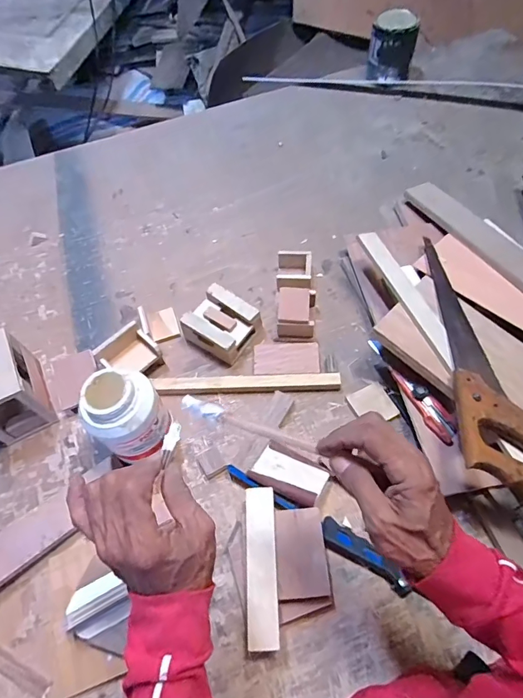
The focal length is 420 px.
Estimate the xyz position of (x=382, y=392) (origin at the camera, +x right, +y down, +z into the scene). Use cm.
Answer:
(18.7, 6.7, 65.3)

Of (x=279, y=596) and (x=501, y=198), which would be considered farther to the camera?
(x=501, y=198)

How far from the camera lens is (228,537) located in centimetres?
56.4

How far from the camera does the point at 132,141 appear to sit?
1.015m

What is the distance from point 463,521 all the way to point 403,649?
175 mm

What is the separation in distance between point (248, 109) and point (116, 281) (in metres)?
0.574

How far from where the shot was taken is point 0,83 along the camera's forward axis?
1.868 meters

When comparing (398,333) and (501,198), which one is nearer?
(398,333)

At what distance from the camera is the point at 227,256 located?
819 mm

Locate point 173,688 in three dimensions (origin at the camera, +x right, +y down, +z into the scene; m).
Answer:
(-0.061, 0.236, 0.293)

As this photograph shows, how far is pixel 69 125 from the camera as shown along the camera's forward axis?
5.163 feet

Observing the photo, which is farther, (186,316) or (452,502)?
(186,316)

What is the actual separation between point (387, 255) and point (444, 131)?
51.2cm

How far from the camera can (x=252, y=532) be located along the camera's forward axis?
0.528 m

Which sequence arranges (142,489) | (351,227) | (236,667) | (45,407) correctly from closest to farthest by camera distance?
(142,489) < (236,667) < (45,407) < (351,227)

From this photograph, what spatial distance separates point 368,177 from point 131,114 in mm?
1157

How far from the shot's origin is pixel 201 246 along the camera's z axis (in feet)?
2.743

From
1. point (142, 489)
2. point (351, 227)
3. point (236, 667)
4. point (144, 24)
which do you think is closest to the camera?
point (142, 489)

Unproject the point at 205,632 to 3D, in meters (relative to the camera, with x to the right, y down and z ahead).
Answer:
(-0.041, 0.209, 0.312)

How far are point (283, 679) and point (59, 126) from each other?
1806mm

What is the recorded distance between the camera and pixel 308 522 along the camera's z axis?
53.9 cm

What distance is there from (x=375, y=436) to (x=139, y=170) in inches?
33.99

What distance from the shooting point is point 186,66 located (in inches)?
58.58
